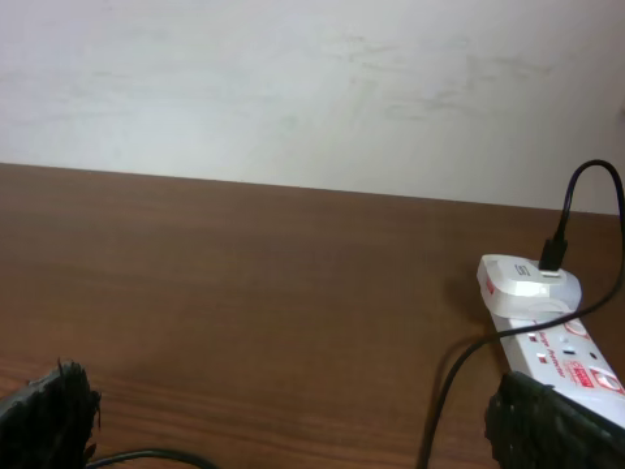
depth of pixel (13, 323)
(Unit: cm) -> About 34.6 centimetres
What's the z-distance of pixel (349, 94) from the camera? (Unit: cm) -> About 56.8 centimetres
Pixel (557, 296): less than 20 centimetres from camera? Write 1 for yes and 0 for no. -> 0
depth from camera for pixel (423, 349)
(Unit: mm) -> About 351 millimetres
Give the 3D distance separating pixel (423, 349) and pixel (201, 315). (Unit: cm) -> About 19.2 centimetres
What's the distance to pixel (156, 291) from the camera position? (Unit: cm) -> About 39.7 centimetres
